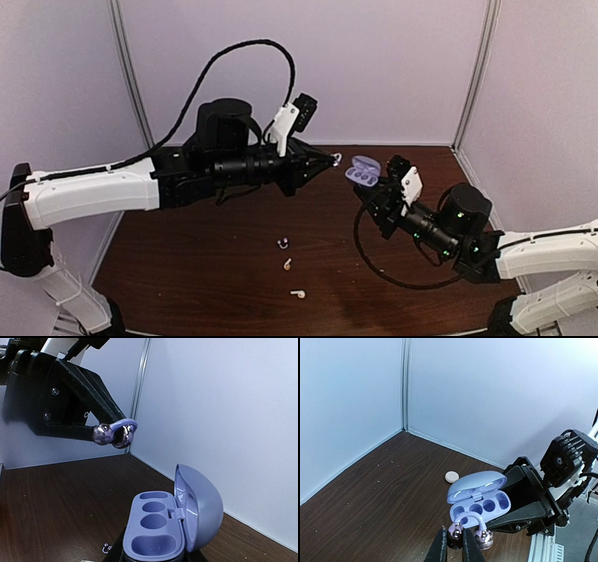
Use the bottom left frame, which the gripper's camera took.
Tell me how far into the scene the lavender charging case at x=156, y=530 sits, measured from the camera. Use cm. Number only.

6.5

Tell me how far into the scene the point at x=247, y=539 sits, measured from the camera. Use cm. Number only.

40.1

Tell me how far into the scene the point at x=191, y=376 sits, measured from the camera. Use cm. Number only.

62.9

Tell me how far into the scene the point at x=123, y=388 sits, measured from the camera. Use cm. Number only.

81.4

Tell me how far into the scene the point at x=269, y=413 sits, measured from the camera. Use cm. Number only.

42.6

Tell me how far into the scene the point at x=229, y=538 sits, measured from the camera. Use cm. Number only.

40.7

